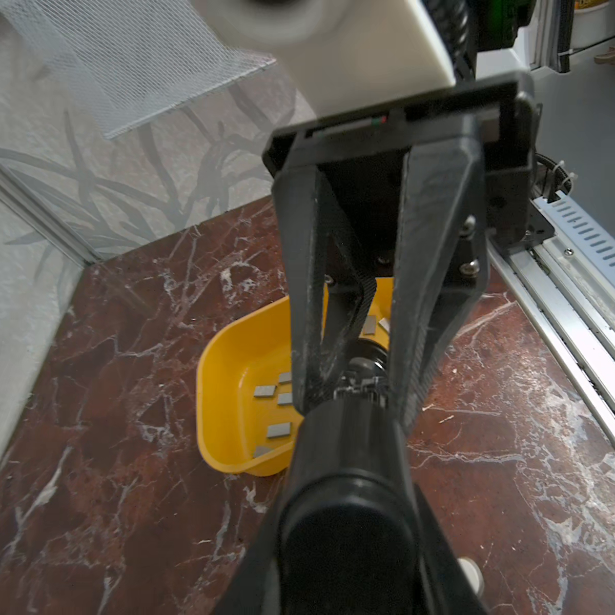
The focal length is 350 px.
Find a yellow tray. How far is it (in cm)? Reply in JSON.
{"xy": [247, 353], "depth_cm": 43.1}
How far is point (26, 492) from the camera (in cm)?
42.8
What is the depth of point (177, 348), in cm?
50.3
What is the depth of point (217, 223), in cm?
67.3
